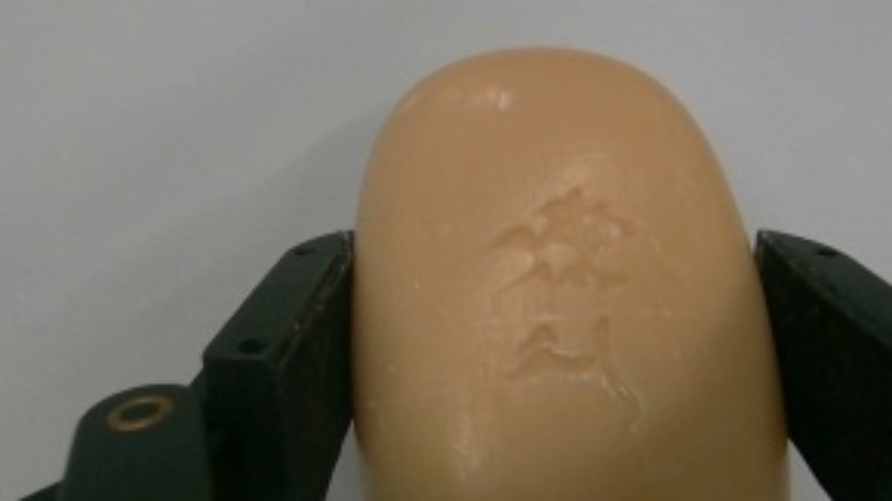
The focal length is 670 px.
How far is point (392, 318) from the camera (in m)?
0.083
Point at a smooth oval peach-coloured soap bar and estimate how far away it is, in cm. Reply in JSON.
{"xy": [570, 419], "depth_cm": 7.5}
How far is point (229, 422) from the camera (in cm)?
6.8
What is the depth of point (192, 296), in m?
0.128
